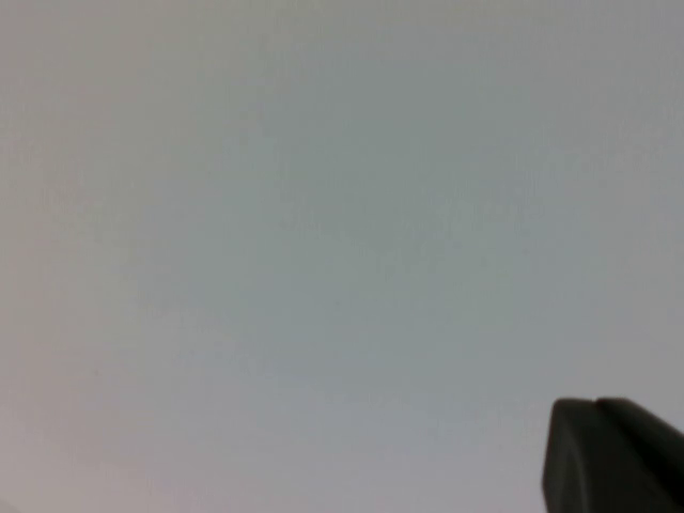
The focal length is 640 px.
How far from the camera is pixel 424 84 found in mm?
391

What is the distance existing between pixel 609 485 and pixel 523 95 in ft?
1.093

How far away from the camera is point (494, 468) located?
0.471 m

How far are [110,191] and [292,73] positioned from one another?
0.157 m

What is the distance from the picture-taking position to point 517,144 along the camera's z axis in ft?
1.285

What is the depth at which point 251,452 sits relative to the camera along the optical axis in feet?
1.674

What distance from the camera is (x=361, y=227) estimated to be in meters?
0.431

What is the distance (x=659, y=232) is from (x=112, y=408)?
0.420 metres

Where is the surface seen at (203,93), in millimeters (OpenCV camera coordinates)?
(-84, -111, 421)

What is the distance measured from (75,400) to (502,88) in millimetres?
405

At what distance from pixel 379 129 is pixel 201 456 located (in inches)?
11.76

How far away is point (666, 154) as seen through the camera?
37.5 centimetres

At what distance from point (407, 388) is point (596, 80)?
0.236 m

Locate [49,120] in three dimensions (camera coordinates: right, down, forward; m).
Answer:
(-0.196, -0.099, 0.449)

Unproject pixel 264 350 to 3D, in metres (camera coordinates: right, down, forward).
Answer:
(-0.051, 0.064, 0.476)

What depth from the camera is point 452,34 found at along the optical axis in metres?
0.377

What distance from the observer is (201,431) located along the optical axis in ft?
1.685

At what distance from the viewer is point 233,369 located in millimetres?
487
